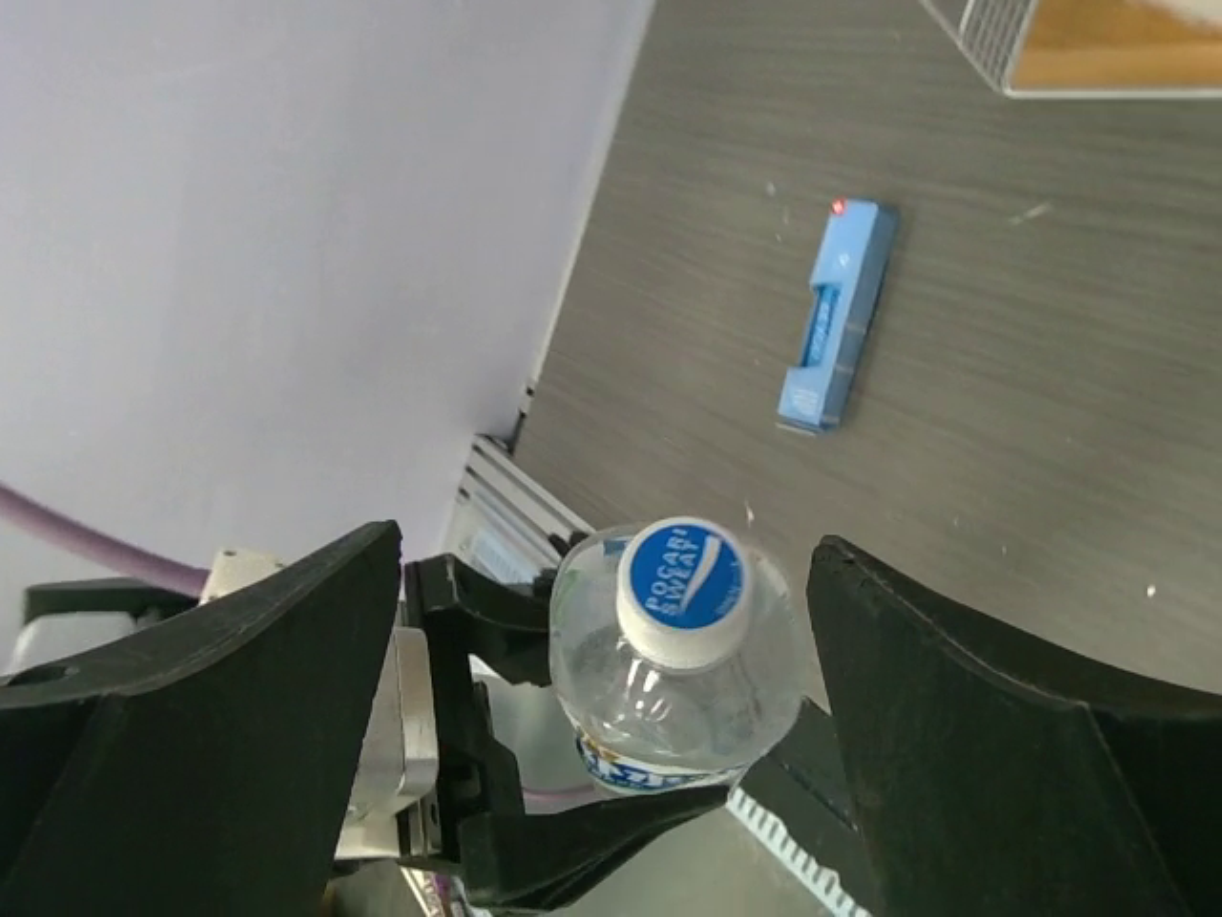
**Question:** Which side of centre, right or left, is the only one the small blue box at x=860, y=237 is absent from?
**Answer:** Left.

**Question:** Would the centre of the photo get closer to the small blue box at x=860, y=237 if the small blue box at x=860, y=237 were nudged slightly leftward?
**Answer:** Yes.

